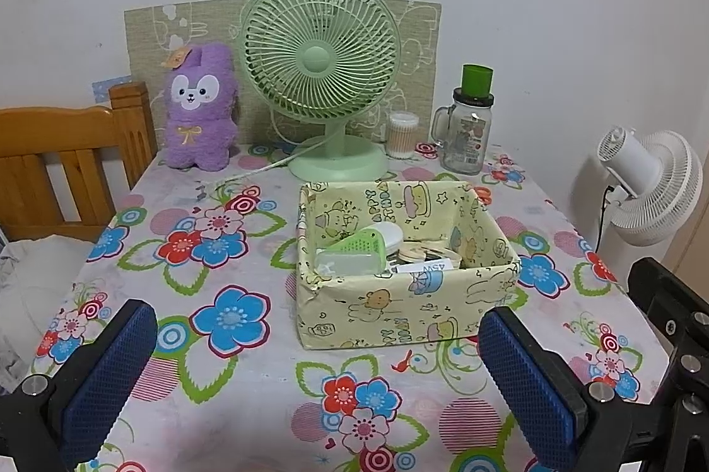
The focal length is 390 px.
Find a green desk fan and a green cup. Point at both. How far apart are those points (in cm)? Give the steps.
Green desk fan: pixel (323, 75), depth ≈ 48.9 cm
Green cup: pixel (477, 82), depth ≈ 58.1 cm
Gap in the image plane ≈ 25.8 cm
Depth gap = 58.1 - 48.9 = 9.2 cm
Straight-line distance = √(gap in the image plane² + depth gap²) = √(25.8² + 9.2²) = 27.4 cm
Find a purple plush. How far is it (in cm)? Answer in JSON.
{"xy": [199, 105], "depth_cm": 62.8}
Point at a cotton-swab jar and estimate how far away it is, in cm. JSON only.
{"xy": [403, 132], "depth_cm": 68.7}
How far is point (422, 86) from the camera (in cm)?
72.7
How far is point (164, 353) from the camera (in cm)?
34.1
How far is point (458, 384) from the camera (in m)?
0.31
